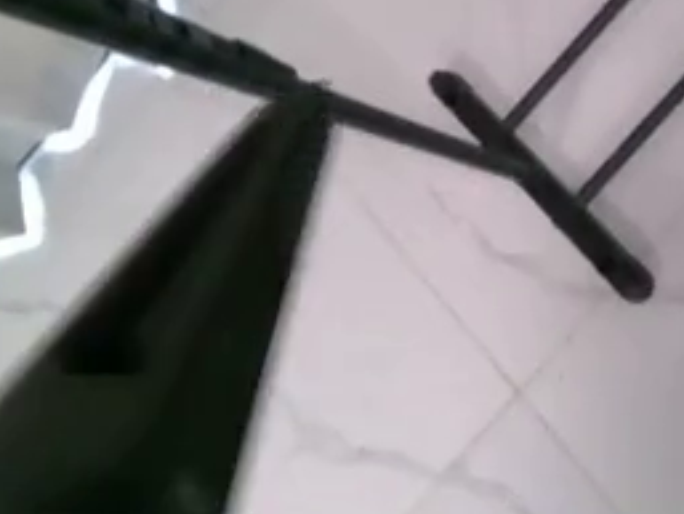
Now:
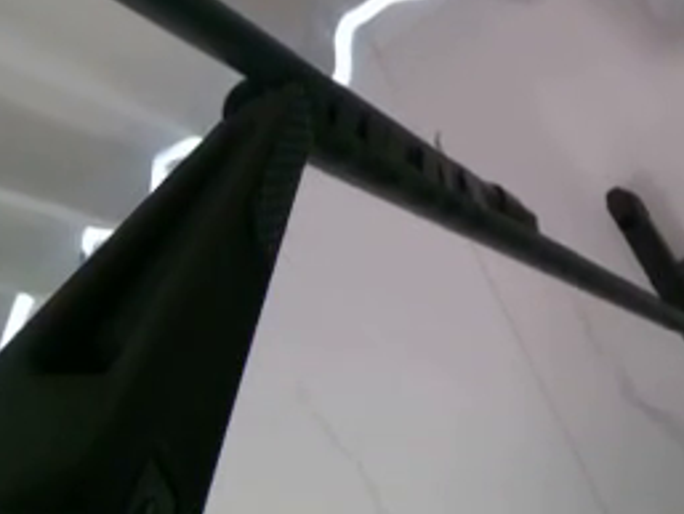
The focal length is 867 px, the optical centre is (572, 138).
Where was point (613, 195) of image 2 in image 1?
[435, 78]
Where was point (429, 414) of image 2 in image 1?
[320, 318]
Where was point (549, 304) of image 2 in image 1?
[403, 191]
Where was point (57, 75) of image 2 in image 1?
out of view
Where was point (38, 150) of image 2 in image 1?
out of view
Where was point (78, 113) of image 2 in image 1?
out of view
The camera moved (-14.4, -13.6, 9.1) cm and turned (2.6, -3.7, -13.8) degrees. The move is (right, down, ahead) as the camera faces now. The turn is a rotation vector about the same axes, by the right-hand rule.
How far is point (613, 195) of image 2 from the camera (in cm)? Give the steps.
Match in image 1: (435, 78)
Lens distortion: small
Without the rotation = (435, 78) rotated by (-2.6, 3.7, 13.8) degrees = (505, 93)
Parallax in x = 505 - 613 = -108 px
Pixels from centre = 505 - 572 = -67 px
Depth = (focal length * move right - pixels from centre * move ahead) / parallax = (867 * (-14.4) - (-67) * 9.1) / (-108) = (-12484.8 - (-609.7)) / (-108) = -11875.1 / (-108) = 110.0 cm
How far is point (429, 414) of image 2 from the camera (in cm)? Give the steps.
Match in image 1: (320, 318)
Lens distortion: small
Without the rotation = (320, 318) rotated by (-2.6, 3.7, 13.8) degrees = (338, 297)
Parallax in y = 297 - 414 = -117 px
Pixels from centre = 297 - 138 = 159 px
Depth = (focal length * move down - pixels from centre * move ahead) / parallax = (867 * (-13.6) - 159 * 9.1) / (-117) = (-11791.2 - 1446.9) / (-117) = -13238.1 / (-117) = 113.1 cm
